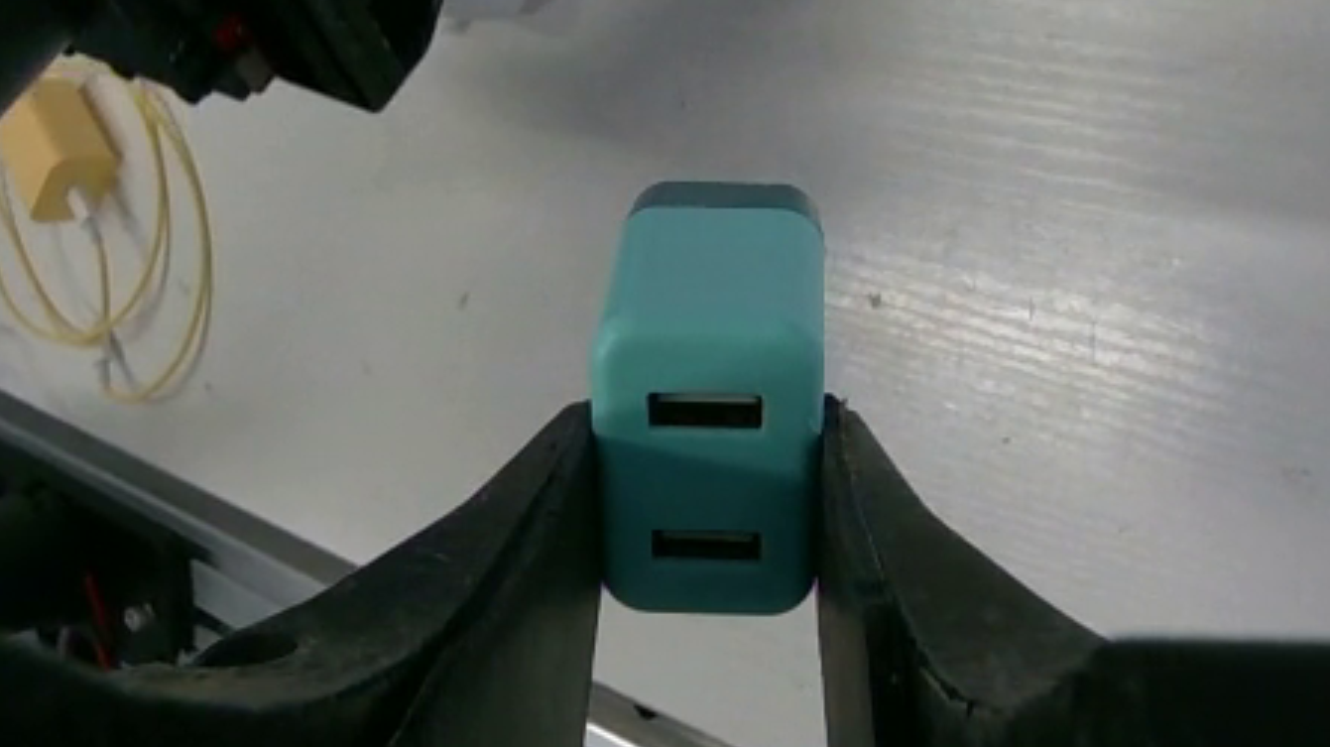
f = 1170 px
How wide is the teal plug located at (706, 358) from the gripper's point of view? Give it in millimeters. Around 26 millimeters
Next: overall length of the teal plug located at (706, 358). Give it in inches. Around 2.1 inches
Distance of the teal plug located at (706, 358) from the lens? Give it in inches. Around 5.1 inches
